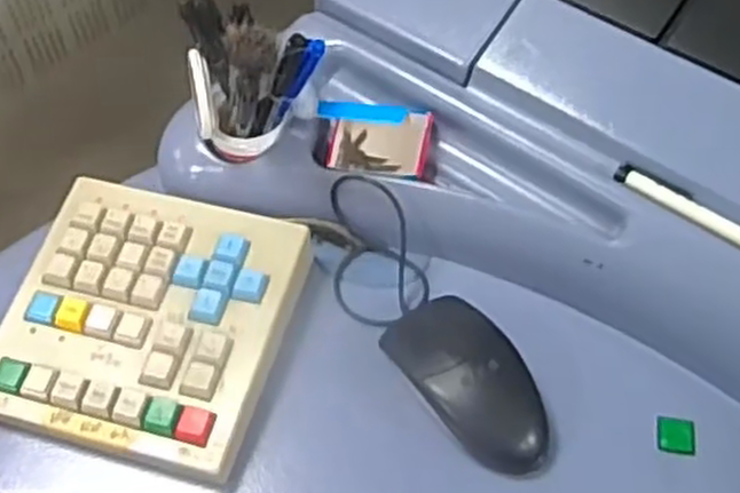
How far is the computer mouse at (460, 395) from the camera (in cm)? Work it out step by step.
Endpoints: (411, 309), (542, 467)
Actual span ≈ 11.5 cm
Span in pixels = sqrt((542 - 411)^2 + (467 - 309)^2) = 205 px
Focal length ≈ 850 px
Depth = focal length * actual span / span in pixels = 850 * 11.5 / 205 = 47.7 cm
